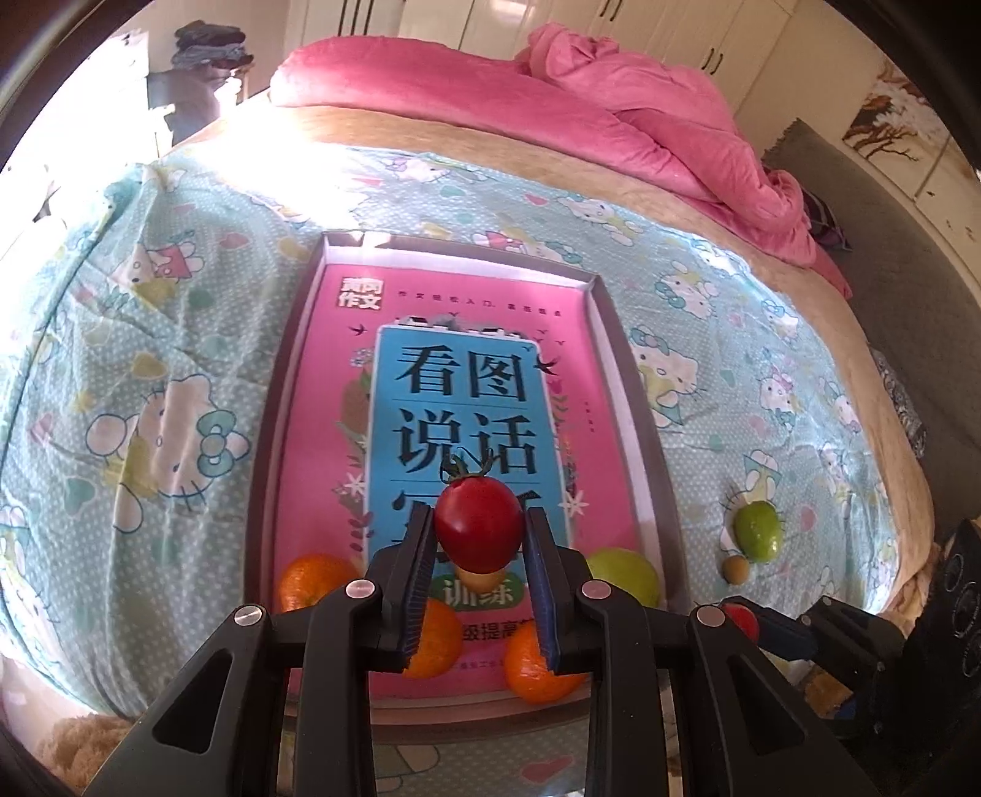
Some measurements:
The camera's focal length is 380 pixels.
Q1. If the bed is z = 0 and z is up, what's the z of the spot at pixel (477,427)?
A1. About 0.0 centimeters.

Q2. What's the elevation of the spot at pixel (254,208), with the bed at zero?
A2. About 1.8 centimeters.

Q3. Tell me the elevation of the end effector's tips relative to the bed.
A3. About 6.8 centimeters.

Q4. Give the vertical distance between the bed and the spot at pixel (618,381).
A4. About 1.6 centimeters.

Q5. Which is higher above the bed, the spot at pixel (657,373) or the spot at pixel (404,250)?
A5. The spot at pixel (404,250).

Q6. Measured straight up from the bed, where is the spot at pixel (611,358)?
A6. About 1.6 centimeters.

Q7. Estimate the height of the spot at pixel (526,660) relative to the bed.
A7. About 3.4 centimeters.

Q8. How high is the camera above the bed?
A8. About 19.4 centimeters.

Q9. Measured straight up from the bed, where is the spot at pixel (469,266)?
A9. About 1.5 centimeters.

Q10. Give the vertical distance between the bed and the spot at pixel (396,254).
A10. About 1.7 centimeters.

